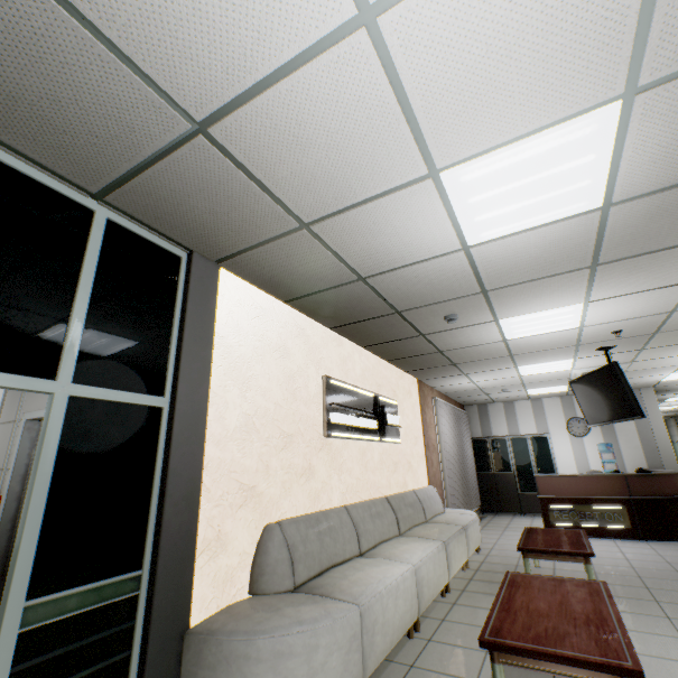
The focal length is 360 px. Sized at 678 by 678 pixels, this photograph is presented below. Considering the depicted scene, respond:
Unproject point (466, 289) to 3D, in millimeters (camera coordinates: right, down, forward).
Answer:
(1377, -535, 3886)

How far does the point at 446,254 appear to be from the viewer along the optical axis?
3.23 metres

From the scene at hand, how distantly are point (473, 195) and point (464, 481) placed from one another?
29.2 ft

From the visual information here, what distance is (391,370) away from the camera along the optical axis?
6743 millimetres

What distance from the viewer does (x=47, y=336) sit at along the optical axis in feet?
6.72

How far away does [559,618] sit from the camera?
2.46m

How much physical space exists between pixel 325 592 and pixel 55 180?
3461 millimetres

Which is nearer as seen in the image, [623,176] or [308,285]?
[623,176]

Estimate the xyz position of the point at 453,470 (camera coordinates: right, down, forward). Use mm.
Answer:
(2791, 3198, 8814)

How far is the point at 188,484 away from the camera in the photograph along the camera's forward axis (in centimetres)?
255

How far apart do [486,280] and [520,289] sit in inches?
20.2

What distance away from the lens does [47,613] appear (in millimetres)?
1813

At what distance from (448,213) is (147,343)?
2.42 m

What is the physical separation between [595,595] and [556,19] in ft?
12.3

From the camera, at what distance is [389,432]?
5934 millimetres

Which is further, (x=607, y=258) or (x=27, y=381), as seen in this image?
(x=607, y=258)

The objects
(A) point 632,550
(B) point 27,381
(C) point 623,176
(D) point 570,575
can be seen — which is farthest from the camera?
(A) point 632,550

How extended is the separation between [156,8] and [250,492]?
312 cm

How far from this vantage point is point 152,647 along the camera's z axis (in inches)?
84.1

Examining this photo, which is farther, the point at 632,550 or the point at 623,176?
the point at 632,550

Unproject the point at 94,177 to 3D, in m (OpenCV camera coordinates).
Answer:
(-1.52, -1.01, 2.21)

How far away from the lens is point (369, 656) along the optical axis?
255 centimetres

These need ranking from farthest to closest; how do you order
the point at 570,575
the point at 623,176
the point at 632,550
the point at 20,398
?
the point at 632,550 > the point at 570,575 > the point at 20,398 > the point at 623,176
